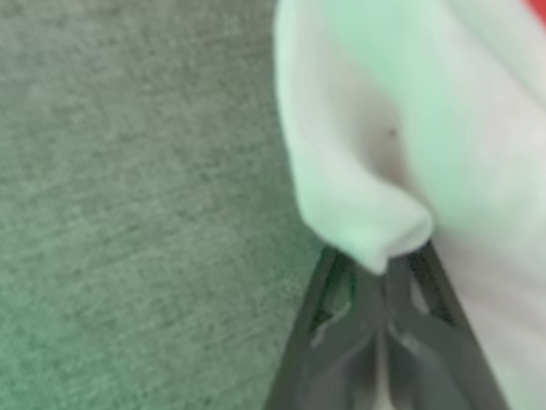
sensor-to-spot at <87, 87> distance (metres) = 0.087
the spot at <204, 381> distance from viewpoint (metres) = 0.098
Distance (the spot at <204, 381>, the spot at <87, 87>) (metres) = 0.044
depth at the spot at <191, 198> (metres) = 0.090
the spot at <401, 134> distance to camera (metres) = 0.092
